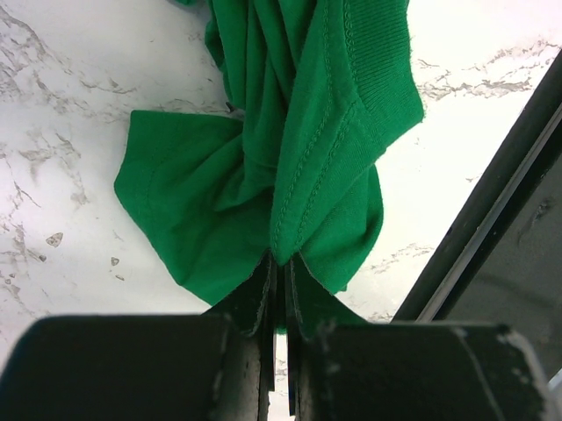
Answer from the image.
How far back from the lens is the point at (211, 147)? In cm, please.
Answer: Looks like 16.9 centimeters.
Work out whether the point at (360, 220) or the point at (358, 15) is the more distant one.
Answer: My answer is the point at (360, 220).
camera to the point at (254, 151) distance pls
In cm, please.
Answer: 15.2 centimeters.
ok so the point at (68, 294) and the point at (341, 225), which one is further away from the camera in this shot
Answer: The point at (68, 294), by depth.
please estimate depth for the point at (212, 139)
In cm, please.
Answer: About 16.9 centimeters from the camera.
